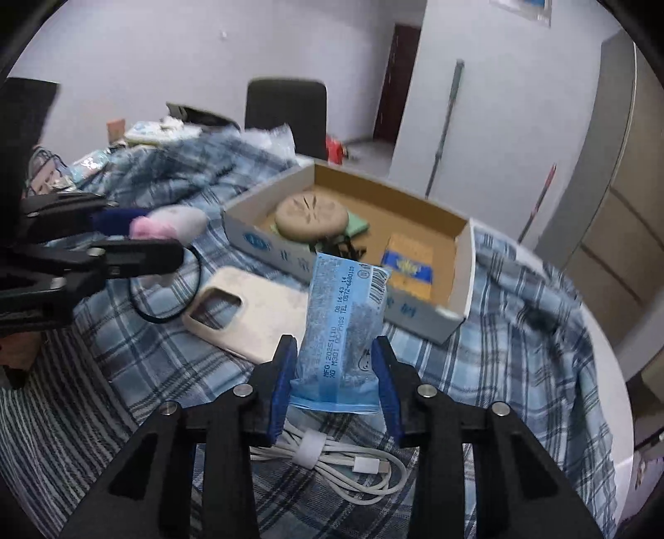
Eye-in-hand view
Q1. How far is the blue tissue pack at pixel column 340, row 328 from me, looking through this camera in millimetres? Use a full sentence.
A1. Along the camera's viewing axis, the blue tissue pack at pixel column 340, row 328 is 104 millimetres out.

Q2. What's the z-distance of the point at column 300, row 279 from the camera in millimetres? Use a full sentence.
A2. The estimated depth of the point at column 300, row 279 from the camera is 233 millimetres.

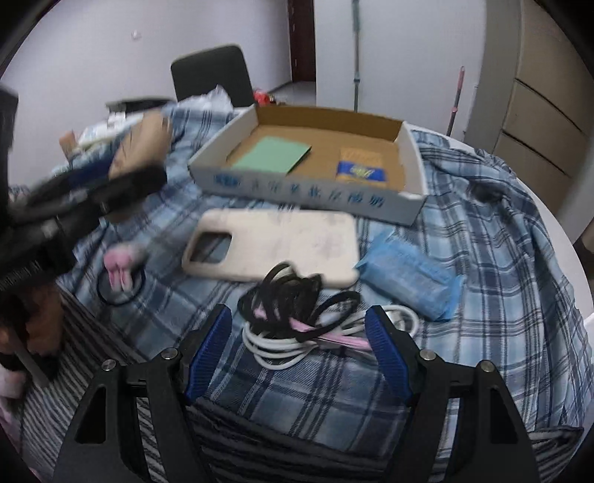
Q3. How far is the blue tissue pack at pixel column 408, row 279 from me, looking through this camera in millimetres? Use a full sentence.
A3. Along the camera's viewing axis, the blue tissue pack at pixel column 408, row 279 is 141 millimetres out.

Q4. What's the z-distance of the point at column 248, row 95 from the camera in millimetres? Use a full sentence.
A4. The estimated depth of the point at column 248, row 95 from the camera is 950 millimetres.

